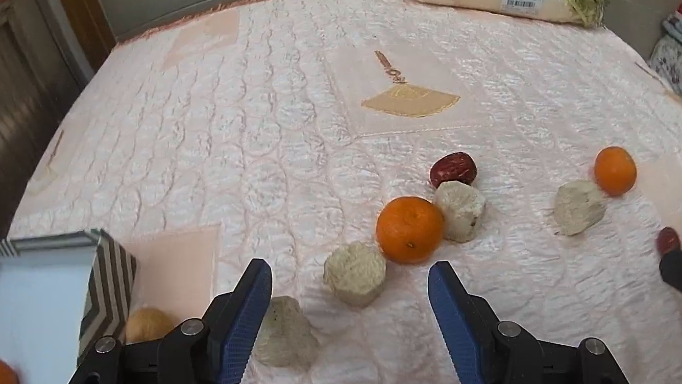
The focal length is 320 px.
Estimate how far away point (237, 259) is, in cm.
16.0
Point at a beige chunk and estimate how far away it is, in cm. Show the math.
Location: (354, 267)
Edge pixels: (334, 250), (378, 294)
Size in the image = sqrt((378 - 334)^2 + (294 - 250)^2) = 62 px
Real size ≈ 2.8 cm
Distance = focal length * real size / size in the image = 320 * 2.8 / 62 = 14.5 cm
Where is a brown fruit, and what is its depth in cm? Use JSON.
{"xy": [456, 166], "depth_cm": 16.9}
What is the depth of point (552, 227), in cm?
15.7
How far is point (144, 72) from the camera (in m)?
0.319
